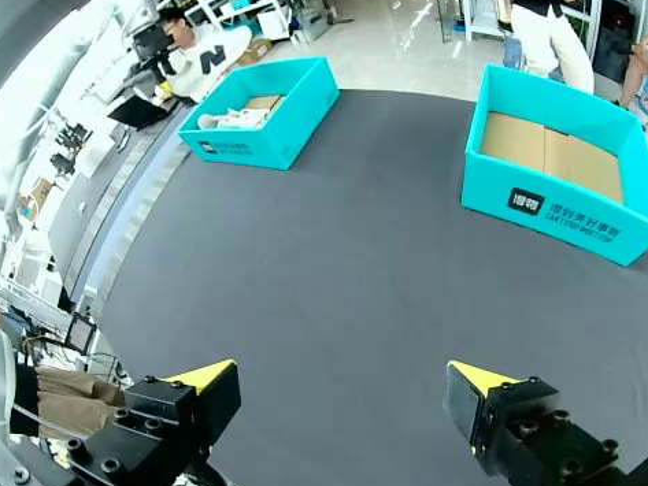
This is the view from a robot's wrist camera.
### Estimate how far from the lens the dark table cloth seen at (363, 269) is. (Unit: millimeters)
About 492 mm from the camera.

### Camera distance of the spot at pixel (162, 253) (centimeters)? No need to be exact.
I'd estimate 72 cm.

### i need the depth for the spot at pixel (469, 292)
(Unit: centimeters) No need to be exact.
Around 41 cm.

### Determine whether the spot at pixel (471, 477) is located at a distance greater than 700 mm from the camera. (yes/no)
No.

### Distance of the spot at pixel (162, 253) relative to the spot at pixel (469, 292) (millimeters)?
I'd say 752 mm.

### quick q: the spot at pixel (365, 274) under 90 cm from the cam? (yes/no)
Yes.

